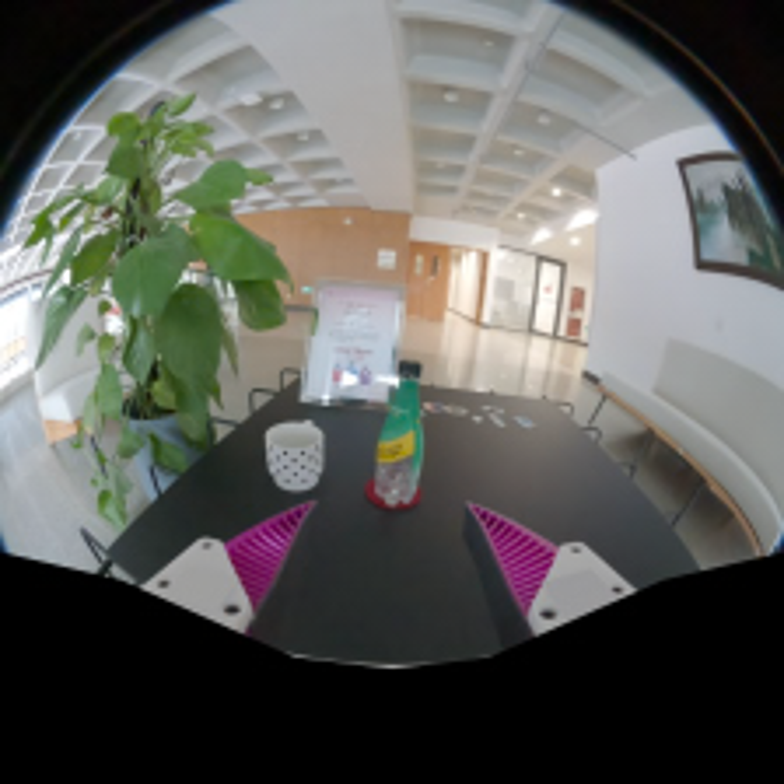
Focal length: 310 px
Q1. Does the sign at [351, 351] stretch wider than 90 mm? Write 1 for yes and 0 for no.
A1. 1

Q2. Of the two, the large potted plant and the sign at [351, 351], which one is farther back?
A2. That's the sign.

